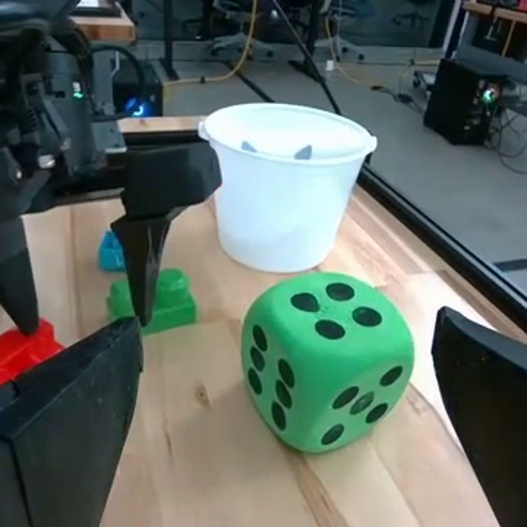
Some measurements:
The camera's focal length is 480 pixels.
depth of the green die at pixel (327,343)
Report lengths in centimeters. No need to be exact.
About 25 cm
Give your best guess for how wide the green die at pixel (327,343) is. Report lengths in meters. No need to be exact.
About 0.11 m
